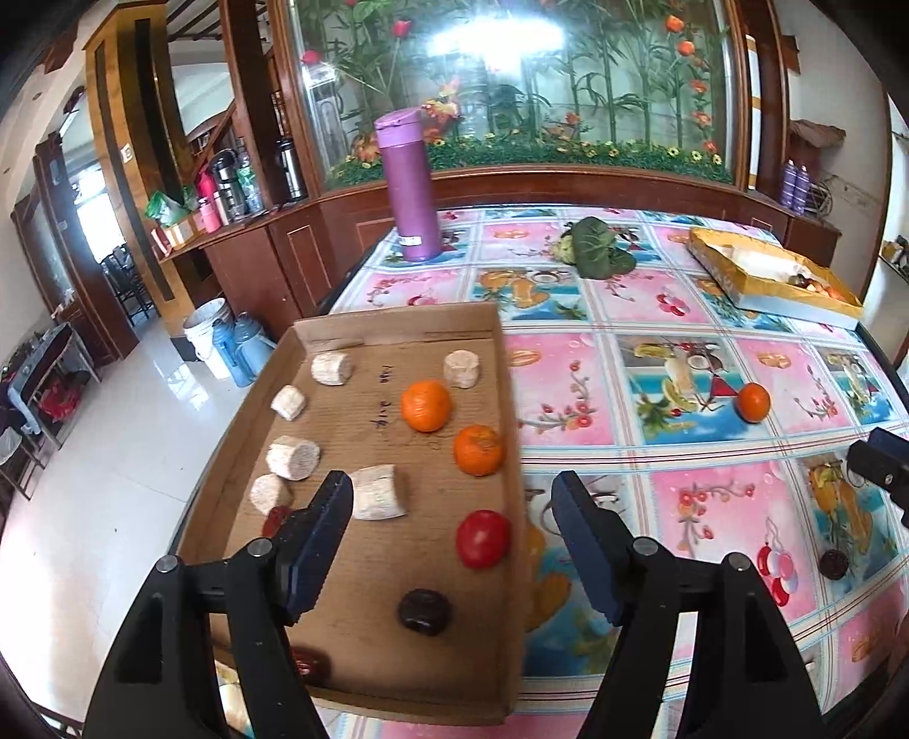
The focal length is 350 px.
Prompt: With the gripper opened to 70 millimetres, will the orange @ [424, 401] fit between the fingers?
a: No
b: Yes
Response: b

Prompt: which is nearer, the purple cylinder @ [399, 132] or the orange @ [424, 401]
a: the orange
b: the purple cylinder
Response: a

